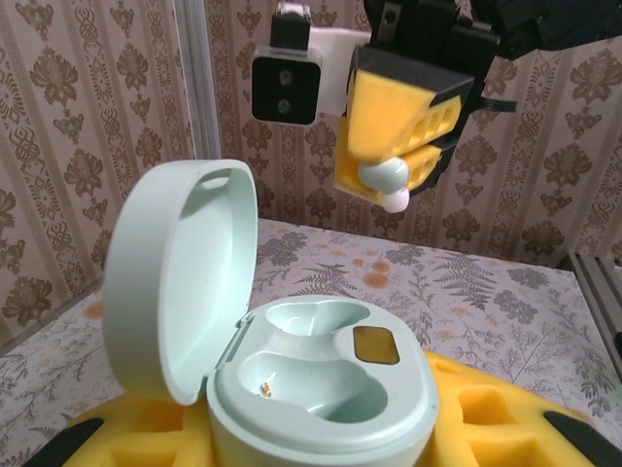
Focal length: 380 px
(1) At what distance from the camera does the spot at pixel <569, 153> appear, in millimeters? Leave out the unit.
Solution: 599
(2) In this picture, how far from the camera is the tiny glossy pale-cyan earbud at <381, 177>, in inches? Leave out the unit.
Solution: 6.1
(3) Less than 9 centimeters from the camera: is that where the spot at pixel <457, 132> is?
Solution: no
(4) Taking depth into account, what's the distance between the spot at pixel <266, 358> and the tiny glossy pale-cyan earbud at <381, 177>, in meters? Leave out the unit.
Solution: 0.105
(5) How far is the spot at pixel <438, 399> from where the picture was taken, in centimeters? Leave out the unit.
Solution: 6.2
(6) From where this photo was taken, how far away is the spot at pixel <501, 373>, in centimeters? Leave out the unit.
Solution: 44.0
